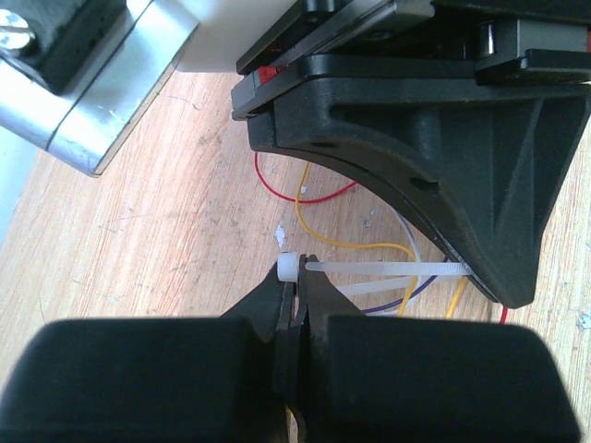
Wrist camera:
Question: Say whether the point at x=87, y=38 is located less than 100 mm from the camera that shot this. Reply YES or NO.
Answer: YES

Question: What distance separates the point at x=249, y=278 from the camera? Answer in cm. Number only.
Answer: 25.1

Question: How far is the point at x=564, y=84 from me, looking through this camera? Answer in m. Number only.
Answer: 0.105

